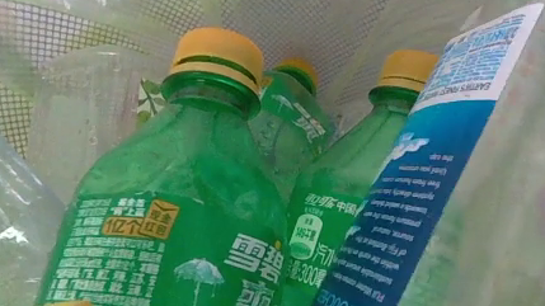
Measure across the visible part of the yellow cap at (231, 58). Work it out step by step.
Actual span ≈ 2.7 cm
Endpoints: (178, 46), (262, 66)
Apparent span = √((262 - 178)² + (66 - 46)²) = 86 px
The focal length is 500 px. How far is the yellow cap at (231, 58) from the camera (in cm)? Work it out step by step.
Depth = focal length · actual span / apparent span = 500 · 2.7 / 86 = 15.7 cm
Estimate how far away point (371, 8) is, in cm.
22.5
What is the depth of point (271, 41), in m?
0.264
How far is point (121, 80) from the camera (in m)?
0.233
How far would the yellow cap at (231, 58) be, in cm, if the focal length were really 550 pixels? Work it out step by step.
Depth = focal length · actual span / apparent span = 550 · 2.7 / 86 = 17.3 cm
